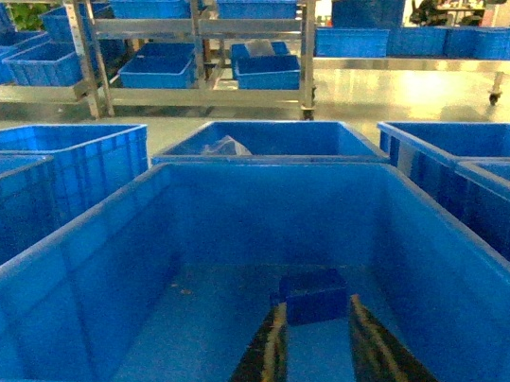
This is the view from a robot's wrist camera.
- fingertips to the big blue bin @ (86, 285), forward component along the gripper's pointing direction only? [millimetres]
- Approx. 168 millimetres
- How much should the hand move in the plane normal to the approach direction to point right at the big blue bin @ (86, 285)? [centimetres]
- Left by 16.5 centimetres, then down by 11.9 centimetres
